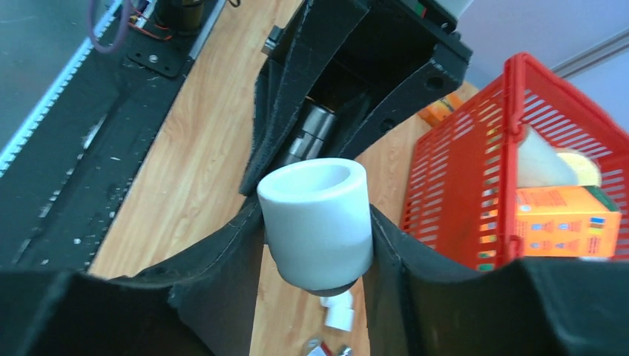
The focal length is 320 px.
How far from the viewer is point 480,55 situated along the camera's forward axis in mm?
760

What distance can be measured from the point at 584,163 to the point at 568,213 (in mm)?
186

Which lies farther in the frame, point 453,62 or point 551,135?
point 551,135

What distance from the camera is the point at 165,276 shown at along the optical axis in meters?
0.071

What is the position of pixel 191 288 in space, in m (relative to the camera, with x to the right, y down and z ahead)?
(-0.023, 0.021, 0.061)

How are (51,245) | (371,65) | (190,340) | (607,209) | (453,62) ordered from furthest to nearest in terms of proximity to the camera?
(607,209)
(51,245)
(371,65)
(453,62)
(190,340)

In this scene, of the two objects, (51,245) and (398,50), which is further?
(51,245)

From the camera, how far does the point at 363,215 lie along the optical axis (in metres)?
0.111

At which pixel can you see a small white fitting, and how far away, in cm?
(337,312), 43.6 cm

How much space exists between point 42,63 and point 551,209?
26.29 inches

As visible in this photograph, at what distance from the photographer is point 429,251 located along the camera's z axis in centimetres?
9.2

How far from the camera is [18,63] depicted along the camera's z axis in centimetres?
38.0

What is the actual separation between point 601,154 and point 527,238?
0.273 m

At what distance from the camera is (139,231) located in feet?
1.276

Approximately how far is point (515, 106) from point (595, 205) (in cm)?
15.9

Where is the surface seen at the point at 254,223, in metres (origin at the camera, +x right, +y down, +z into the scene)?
(-0.022, 0.018, 0.123)

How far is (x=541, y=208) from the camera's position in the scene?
41.1 centimetres

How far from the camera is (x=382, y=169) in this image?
1.915ft
